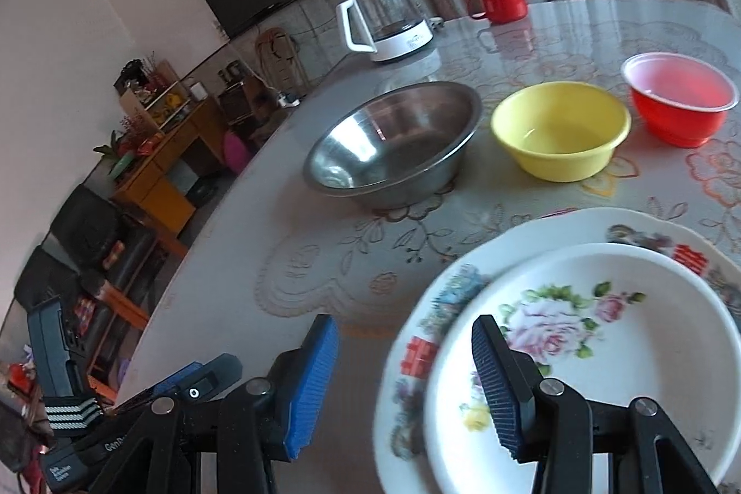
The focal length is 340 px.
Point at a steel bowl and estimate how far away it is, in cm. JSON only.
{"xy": [395, 142], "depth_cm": 33.4}
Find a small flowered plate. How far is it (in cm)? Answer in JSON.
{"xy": [629, 342], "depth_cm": 13.5}
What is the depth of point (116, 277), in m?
1.649
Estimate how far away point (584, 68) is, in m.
0.331
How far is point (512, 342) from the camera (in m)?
0.157
